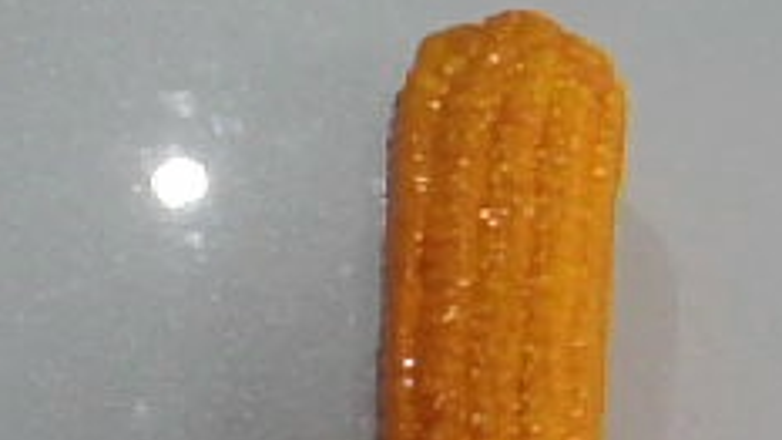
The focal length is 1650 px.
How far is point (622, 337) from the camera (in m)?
0.334
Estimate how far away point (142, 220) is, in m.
0.348
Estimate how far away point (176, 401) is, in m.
0.330
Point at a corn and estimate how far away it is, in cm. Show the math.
Pixel: (508, 125)
Endpoints: (379, 363), (604, 378)
Size in pixels = sqrt((604 - 379)^2 + (378 - 363)^2) = 225 px
Physical size ≈ 4.0 cm
Distance = focal length * physical size / size in pixels = 1650 * 4.0 / 225 = 29.3 cm
